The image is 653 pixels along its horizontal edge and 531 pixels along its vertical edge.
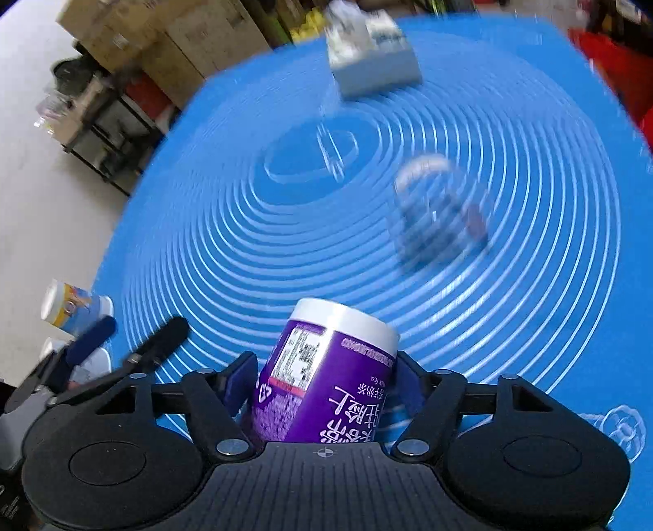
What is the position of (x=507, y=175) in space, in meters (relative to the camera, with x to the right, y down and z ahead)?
(0.141, -0.073, 0.203)

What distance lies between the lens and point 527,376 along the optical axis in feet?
0.47

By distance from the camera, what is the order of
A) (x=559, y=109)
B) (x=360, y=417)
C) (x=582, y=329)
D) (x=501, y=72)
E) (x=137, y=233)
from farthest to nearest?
(x=137, y=233) → (x=501, y=72) → (x=559, y=109) → (x=582, y=329) → (x=360, y=417)

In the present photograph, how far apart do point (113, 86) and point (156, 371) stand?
42.67 inches

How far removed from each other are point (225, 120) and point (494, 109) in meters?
0.37

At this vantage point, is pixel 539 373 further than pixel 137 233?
No

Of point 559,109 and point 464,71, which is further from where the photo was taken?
point 464,71

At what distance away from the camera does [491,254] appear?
184mm

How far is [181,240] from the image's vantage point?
32.1cm

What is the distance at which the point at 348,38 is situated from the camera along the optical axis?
28.4cm

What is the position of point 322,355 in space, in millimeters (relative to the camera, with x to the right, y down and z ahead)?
(-2, 35, 115)

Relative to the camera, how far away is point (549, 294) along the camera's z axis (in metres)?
0.16

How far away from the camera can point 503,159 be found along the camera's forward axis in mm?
210

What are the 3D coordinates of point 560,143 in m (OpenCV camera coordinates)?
(0.203, -0.112, 0.194)

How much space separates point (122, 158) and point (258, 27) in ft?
2.42

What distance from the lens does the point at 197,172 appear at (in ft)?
1.23

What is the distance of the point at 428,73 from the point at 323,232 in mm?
237

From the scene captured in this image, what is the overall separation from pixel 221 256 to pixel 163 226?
0.445ft

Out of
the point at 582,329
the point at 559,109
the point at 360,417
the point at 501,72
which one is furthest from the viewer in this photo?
the point at 501,72

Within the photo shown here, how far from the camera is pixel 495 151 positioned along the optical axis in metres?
0.22

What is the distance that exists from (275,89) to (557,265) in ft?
1.39

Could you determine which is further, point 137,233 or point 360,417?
point 137,233

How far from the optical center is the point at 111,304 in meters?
0.32
